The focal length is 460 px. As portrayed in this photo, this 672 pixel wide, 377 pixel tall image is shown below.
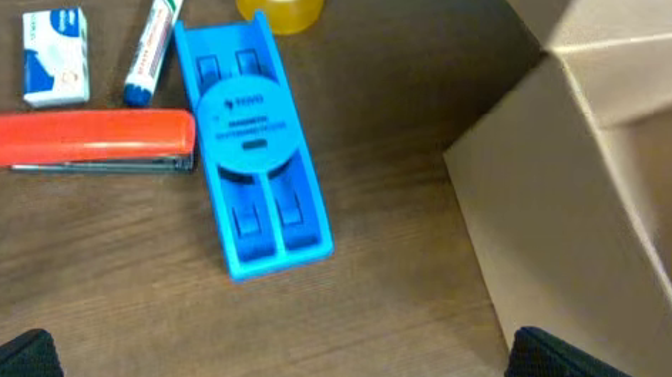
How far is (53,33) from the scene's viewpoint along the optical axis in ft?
0.763

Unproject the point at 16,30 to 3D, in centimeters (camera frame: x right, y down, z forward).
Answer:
(-18.3, -9.1, 24.6)

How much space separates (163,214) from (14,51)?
0.421 feet

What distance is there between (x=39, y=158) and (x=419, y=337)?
20.8 centimetres

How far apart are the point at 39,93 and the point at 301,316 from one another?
177mm

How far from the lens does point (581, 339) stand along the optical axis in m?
0.201

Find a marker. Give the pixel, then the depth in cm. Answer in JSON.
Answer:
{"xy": [160, 17], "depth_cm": 24.9}

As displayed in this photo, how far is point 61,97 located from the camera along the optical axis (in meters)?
0.227

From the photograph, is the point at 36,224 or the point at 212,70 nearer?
the point at 36,224

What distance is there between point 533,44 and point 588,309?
194 millimetres

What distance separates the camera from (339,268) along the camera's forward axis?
0.807ft

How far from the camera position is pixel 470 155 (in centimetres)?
25.2

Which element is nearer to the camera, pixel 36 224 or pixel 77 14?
pixel 36 224

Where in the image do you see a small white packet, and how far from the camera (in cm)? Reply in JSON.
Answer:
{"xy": [56, 56], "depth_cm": 22.9}

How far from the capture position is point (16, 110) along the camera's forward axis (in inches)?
9.17

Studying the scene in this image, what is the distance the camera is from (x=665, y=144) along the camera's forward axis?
31.8 centimetres

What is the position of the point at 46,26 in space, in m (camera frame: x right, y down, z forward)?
(-0.156, -0.088, 0.233)

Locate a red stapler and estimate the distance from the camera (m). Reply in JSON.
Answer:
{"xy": [84, 141], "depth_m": 0.200}

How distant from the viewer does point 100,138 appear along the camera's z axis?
0.201 m

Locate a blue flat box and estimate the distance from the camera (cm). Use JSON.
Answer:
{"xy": [258, 145], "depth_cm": 22.8}

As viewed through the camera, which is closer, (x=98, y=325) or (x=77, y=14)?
(x=98, y=325)
